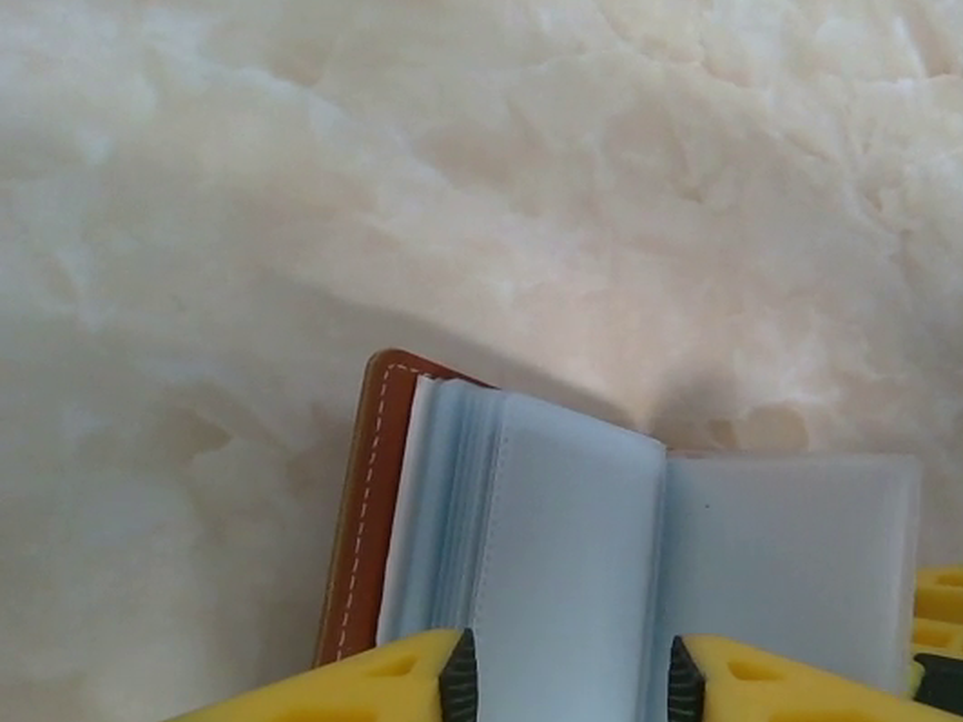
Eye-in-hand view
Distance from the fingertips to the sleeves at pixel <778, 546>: seven centimetres.
